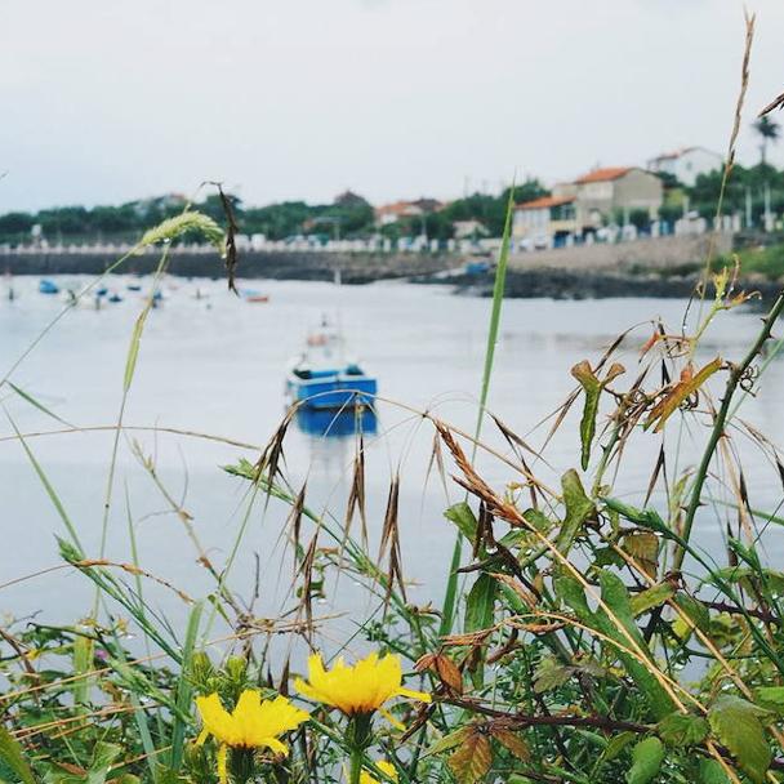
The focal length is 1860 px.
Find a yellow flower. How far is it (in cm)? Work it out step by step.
Position in the image: (356, 685)
Edge pixels: (297, 682), (428, 695)
Size in pixels = √((428 − 297)² + (695 − 682)²) = 132 px
Physical size ≈ 5.0 cm
Depth = focal length × physical size / size in pixels = 1860 × 5.0 / 132 = 70.5 cm
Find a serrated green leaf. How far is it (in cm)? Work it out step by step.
Position in the image: (589, 409)
Edge pixels: (587, 361), (587, 470)
Size in pixels = 470 − 361 = 109 px
Physical size ≈ 4.3 cm
Depth = focal length × physical size / size in pixels = 1860 × 4.3 / 109 = 73.4 cm
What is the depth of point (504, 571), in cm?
73.1
